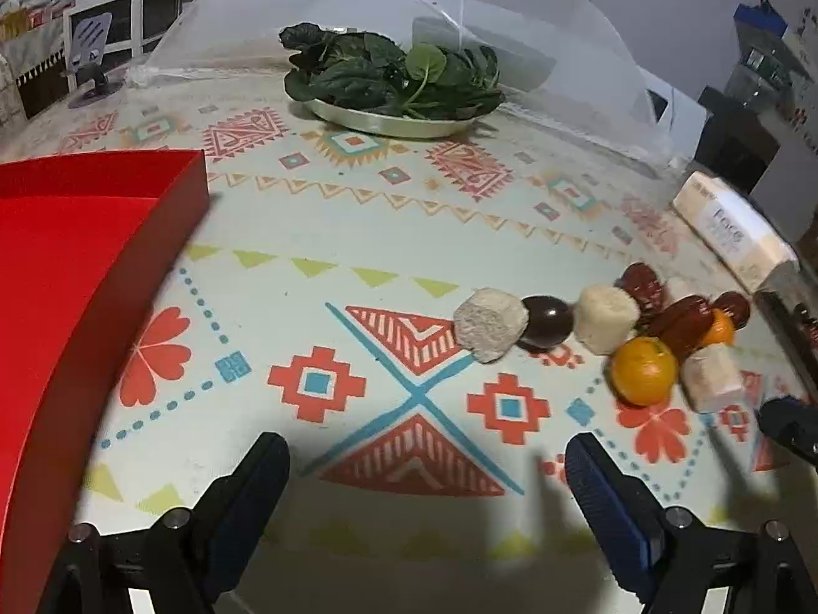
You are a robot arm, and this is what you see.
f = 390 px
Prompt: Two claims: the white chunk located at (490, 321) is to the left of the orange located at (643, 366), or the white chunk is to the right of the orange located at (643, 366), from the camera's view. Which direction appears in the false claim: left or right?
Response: right

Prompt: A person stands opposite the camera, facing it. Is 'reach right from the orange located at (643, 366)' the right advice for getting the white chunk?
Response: yes

